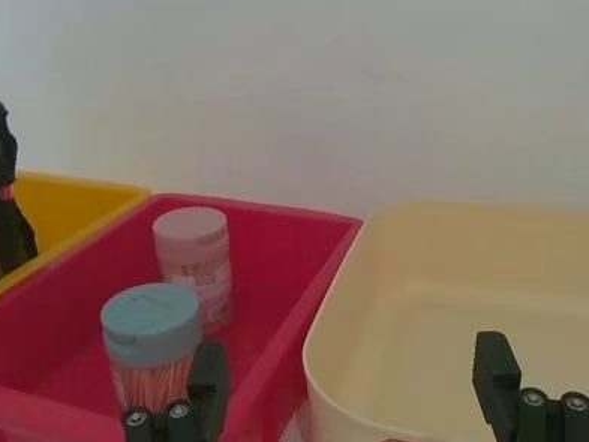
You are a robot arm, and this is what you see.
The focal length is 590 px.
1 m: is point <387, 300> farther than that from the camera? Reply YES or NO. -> NO
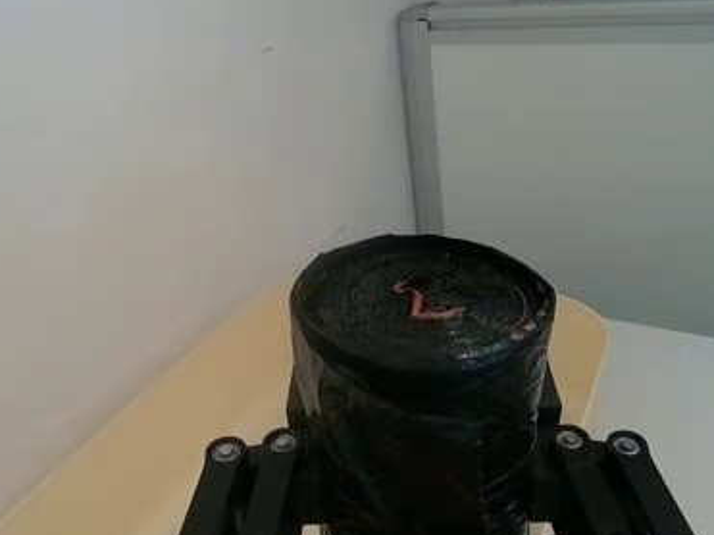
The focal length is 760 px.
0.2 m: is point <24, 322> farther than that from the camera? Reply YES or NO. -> YES
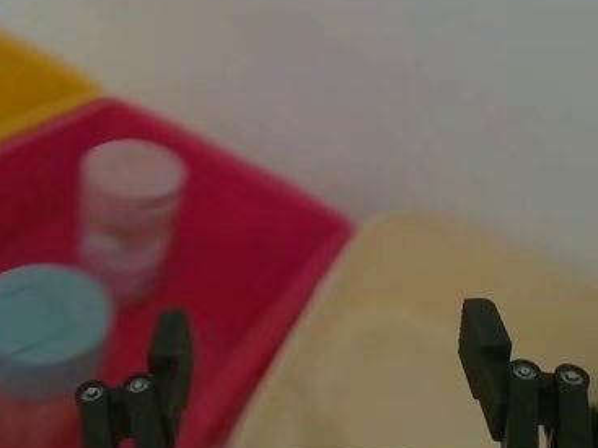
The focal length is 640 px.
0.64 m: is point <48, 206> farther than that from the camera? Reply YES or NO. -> NO
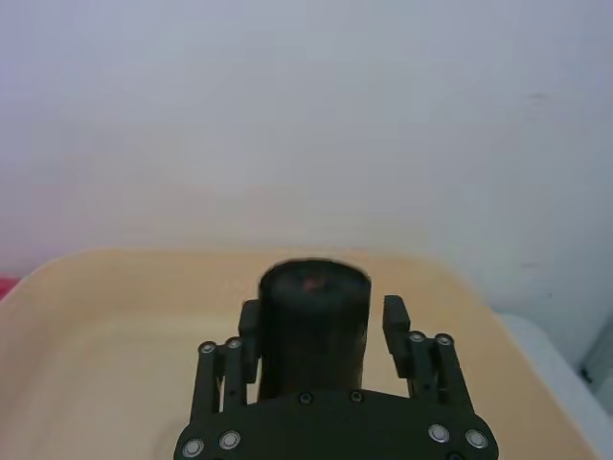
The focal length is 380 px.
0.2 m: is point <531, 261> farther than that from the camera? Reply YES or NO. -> YES
